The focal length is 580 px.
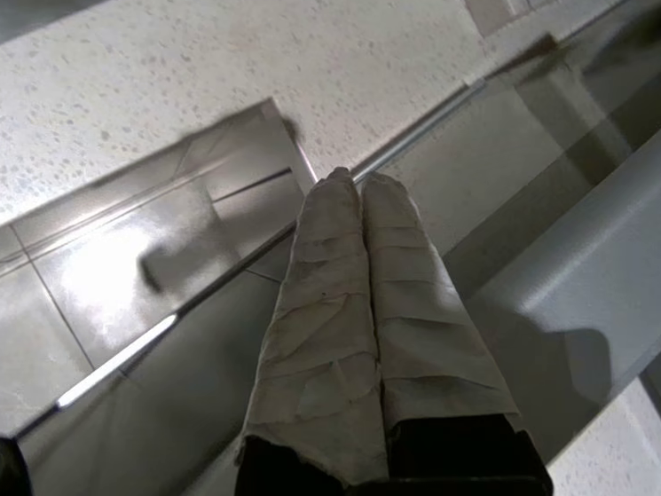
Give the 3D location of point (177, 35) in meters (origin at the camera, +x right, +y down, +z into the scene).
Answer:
(-0.101, -0.139, 0.368)

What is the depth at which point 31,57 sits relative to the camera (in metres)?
0.34

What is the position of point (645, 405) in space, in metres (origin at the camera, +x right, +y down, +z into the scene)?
(0.250, 0.125, 0.475)

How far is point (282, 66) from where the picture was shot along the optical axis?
38.8 centimetres

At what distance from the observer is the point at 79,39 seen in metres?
0.35

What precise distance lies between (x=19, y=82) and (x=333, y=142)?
20.1cm

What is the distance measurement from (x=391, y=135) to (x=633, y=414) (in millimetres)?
298

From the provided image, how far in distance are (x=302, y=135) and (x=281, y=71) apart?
0.151 feet

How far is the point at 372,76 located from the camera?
401 mm

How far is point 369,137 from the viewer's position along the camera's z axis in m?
0.40

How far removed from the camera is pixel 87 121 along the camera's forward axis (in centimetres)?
35.2

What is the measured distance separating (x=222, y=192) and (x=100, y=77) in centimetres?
11.4

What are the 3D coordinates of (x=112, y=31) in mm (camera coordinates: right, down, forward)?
(-139, -138, 355)

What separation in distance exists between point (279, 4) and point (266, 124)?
0.08 metres

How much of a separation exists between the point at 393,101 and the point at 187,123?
14.3 cm

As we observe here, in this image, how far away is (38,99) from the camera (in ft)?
1.12

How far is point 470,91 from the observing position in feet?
1.37

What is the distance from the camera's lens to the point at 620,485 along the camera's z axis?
0.47 m
